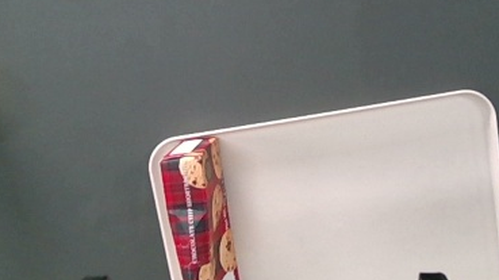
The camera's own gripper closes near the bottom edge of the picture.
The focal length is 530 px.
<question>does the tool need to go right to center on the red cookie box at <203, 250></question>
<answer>No.</answer>
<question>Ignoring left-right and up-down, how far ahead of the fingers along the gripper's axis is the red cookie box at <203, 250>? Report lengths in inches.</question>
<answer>11.4in along the approach axis.</answer>
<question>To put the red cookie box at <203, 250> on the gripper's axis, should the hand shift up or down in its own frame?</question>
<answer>It's down in the gripper's frame.</answer>
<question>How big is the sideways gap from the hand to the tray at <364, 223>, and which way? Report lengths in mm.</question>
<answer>Close to 83mm right.</answer>
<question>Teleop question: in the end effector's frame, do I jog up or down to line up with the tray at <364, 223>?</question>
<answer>Move down.</answer>
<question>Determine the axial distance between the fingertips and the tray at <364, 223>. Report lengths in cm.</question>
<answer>Still 38.0cm.</answer>
